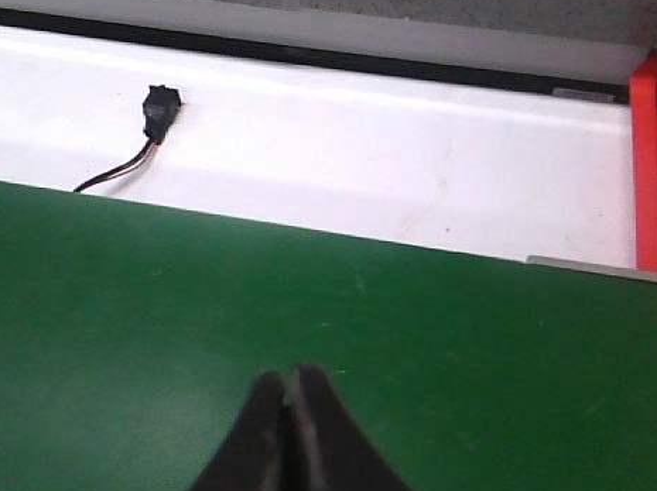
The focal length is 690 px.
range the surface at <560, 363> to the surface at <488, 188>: 6.0 inches
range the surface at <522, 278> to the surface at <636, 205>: 4.4 inches
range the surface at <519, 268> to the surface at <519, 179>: 4.9 inches
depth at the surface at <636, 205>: 15.4 inches
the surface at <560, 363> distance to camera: 11.9 inches
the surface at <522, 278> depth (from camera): 12.7 inches
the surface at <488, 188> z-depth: 16.9 inches
